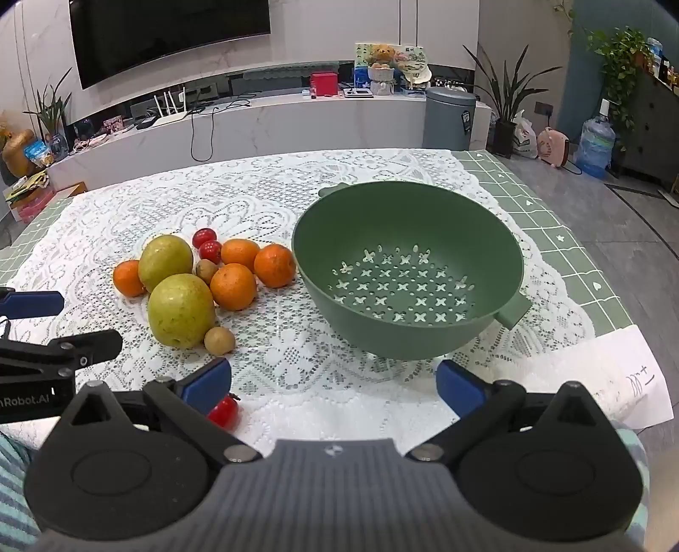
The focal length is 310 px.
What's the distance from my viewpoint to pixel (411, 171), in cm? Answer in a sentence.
Pixel (411, 171) has a depth from the camera of 53.2 centimetres.

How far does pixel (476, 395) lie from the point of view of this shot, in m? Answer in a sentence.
Pixel (476, 395) has a depth from the camera of 0.093 metres.

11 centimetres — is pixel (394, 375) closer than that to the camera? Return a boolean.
False

